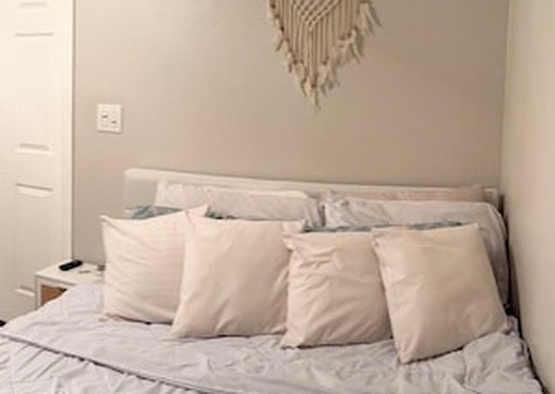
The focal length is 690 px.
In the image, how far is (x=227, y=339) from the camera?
7.09 feet

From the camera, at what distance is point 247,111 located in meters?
2.88

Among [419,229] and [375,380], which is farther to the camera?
[419,229]

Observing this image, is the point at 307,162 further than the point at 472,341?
Yes

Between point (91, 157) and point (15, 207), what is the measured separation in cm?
62

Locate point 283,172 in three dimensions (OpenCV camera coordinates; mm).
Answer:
(15, -105, 2868)

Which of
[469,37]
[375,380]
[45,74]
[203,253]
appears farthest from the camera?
[45,74]

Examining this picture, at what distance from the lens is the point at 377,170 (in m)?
2.77

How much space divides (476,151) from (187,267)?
118cm

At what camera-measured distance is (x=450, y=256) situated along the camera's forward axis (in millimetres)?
2173

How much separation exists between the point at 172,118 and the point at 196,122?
120 millimetres

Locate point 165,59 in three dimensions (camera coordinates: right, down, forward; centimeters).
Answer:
(-50, -61, 296)

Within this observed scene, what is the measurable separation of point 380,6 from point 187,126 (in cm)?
94

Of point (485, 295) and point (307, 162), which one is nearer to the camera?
point (485, 295)

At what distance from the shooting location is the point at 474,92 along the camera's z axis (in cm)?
265

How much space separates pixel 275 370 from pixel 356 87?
126 centimetres

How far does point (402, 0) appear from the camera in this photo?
2.64 m

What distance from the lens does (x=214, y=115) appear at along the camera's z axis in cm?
293

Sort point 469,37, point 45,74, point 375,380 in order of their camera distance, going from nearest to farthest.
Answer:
1. point 375,380
2. point 469,37
3. point 45,74

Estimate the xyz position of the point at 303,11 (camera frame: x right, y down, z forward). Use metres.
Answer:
(0.10, -0.73, 2.73)

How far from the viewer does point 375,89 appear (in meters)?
2.72

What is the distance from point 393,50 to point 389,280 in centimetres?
97

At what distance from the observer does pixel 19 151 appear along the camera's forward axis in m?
3.41
